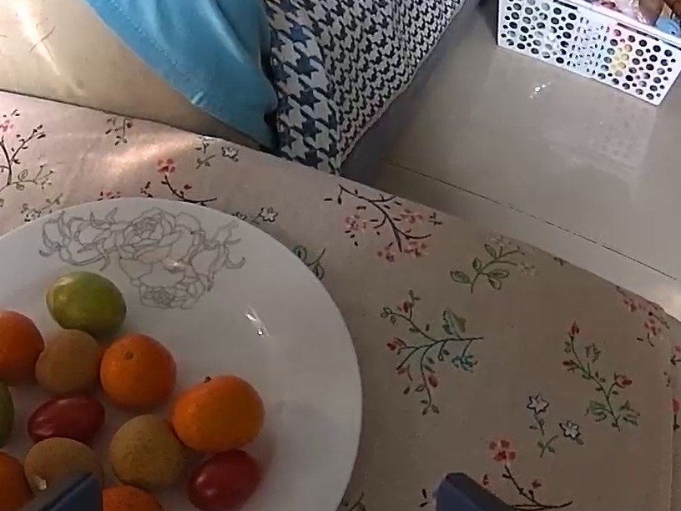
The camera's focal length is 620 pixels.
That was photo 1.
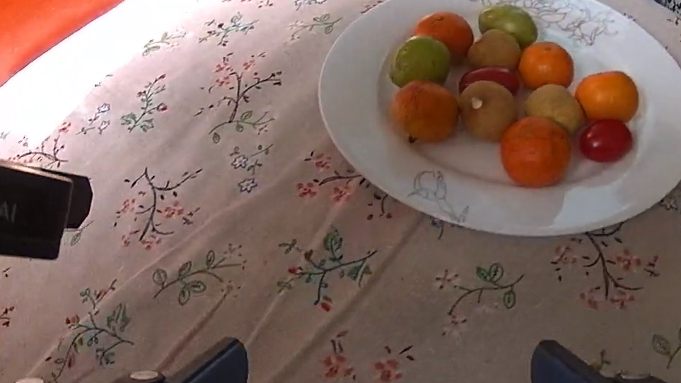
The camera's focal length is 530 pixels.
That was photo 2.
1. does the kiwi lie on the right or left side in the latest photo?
right
